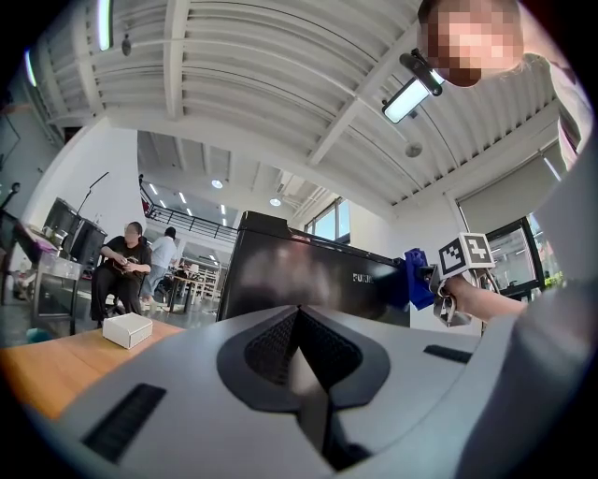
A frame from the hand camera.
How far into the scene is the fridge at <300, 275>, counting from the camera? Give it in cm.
About 19 centimetres.

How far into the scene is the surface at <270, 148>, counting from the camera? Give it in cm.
About 160 centimetres.

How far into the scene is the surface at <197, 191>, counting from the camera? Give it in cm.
About 472 centimetres.

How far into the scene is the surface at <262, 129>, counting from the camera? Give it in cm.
About 152 centimetres.

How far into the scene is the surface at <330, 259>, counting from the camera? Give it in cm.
About 21 centimetres.

